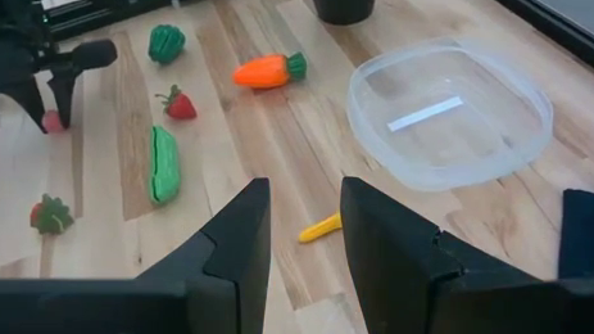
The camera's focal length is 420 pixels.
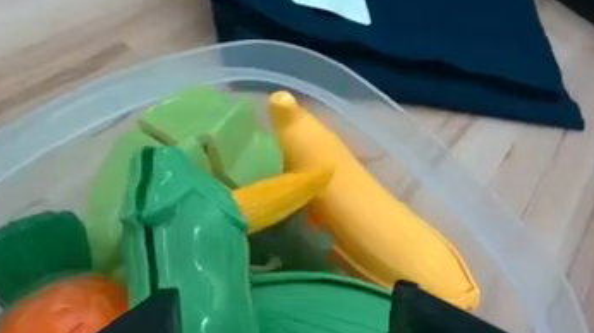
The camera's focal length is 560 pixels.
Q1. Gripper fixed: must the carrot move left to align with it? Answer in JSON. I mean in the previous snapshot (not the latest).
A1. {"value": false}

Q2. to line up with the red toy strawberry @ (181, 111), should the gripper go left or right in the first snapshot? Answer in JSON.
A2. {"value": "left"}

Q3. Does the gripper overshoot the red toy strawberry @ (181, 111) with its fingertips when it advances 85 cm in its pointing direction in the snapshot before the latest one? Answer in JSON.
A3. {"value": true}

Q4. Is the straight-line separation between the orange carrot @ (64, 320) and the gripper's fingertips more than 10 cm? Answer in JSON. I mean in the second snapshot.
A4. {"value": false}

